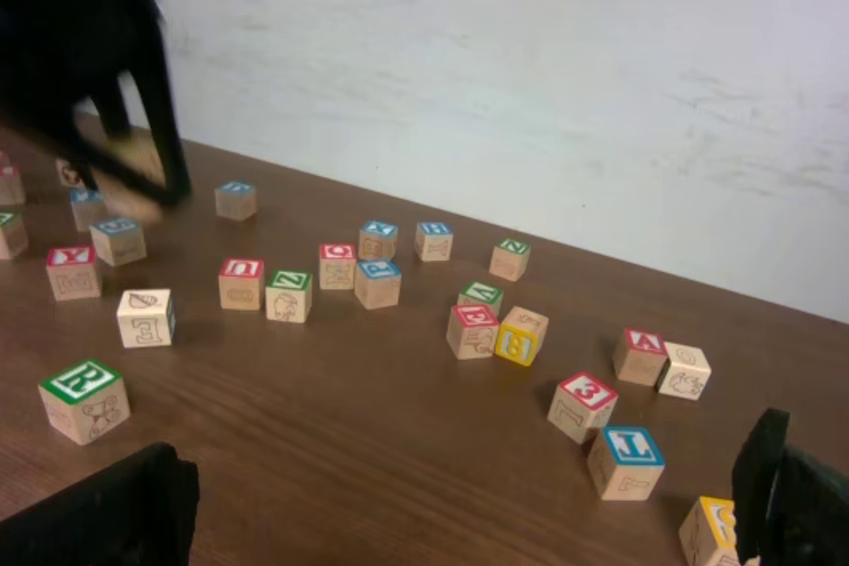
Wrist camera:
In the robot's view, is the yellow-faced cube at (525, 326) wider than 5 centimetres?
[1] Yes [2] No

[2] No

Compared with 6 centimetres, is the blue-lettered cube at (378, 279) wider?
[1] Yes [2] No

[2] No

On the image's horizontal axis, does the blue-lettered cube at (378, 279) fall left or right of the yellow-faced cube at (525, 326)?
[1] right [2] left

[2] left

